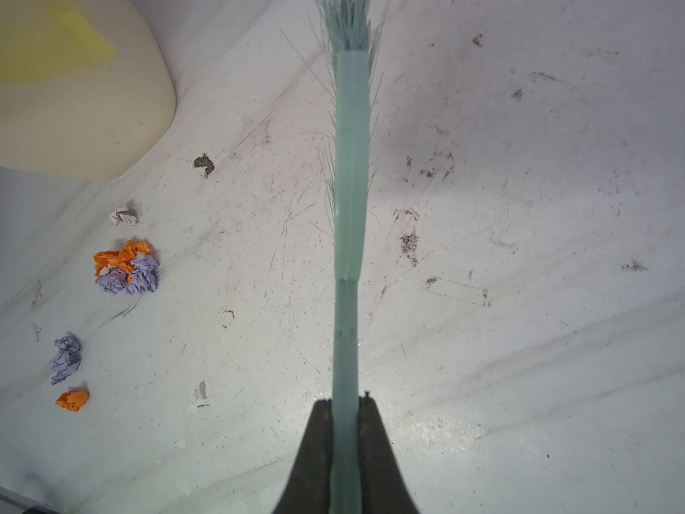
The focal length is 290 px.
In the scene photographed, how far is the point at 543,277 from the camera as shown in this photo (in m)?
0.22

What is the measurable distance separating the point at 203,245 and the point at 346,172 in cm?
30.1

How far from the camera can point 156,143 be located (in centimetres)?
36.6

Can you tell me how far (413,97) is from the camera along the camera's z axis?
25.7 cm

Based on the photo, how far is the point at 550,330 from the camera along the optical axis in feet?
0.72

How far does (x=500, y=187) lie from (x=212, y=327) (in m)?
0.32

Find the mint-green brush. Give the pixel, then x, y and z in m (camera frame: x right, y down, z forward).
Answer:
[351, 178], at (0.003, -0.022, 0.086)

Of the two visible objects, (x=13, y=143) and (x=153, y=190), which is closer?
(x=13, y=143)

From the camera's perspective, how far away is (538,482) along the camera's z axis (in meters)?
0.22

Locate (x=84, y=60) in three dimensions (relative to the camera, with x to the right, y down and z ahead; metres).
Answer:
(-0.227, -0.162, 0.248)

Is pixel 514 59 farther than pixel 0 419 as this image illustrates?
No

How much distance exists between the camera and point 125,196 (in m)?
0.39

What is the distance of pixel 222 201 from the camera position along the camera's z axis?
329 mm

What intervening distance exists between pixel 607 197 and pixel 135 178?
499 mm

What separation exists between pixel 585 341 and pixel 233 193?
0.34 m

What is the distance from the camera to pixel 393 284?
261 millimetres

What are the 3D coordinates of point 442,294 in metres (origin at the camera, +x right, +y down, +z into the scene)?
(0.085, 0.030, 0.248)

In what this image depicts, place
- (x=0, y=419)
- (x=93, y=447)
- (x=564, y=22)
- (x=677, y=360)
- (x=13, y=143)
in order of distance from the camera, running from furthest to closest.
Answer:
(x=0, y=419), (x=93, y=447), (x=13, y=143), (x=564, y=22), (x=677, y=360)
